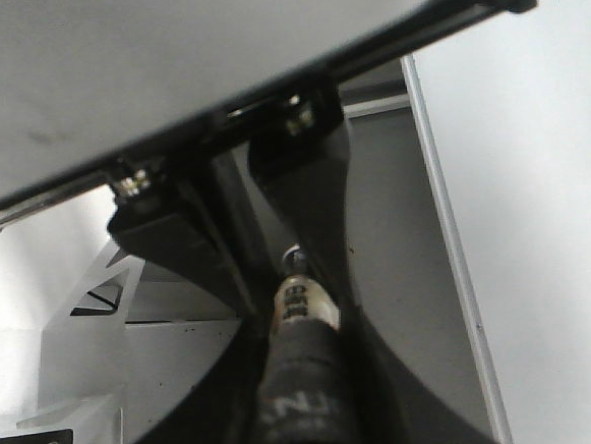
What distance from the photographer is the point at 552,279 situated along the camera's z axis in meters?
0.360

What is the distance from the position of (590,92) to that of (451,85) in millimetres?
138

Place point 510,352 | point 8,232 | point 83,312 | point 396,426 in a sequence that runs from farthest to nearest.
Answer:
point 83,312
point 8,232
point 510,352
point 396,426

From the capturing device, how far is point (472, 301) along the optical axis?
0.427m

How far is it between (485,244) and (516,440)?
0.150 meters

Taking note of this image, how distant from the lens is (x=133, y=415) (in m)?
0.565

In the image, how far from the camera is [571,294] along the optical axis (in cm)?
34.7

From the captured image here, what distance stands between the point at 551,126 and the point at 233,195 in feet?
0.999

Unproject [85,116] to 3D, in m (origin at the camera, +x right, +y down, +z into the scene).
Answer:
(-0.025, -0.013, 0.060)

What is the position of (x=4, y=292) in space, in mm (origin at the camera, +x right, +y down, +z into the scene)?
(-278, 67, 485)

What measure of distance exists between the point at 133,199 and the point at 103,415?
426 millimetres

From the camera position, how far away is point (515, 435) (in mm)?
384

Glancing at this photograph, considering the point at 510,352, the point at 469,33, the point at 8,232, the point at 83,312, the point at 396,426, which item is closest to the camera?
the point at 396,426

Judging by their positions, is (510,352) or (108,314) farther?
(108,314)

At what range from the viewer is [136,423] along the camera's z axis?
567 millimetres

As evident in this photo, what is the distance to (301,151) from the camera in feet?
0.386

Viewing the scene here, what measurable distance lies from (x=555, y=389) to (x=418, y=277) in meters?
0.752

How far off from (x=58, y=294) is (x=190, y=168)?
1.309ft

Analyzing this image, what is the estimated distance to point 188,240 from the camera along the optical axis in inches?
5.28

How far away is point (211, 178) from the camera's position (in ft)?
0.450

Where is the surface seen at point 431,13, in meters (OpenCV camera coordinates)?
(0.030, -0.046, 0.111)

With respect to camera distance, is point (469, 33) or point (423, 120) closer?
point (469, 33)
